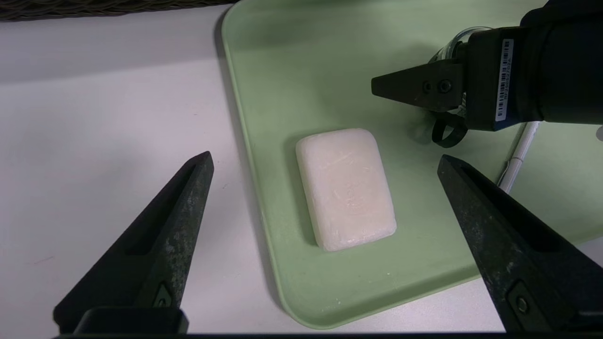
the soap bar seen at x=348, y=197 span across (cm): 6.2
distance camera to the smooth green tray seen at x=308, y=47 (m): 0.267
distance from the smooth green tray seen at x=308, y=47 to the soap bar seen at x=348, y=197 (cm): 13.9
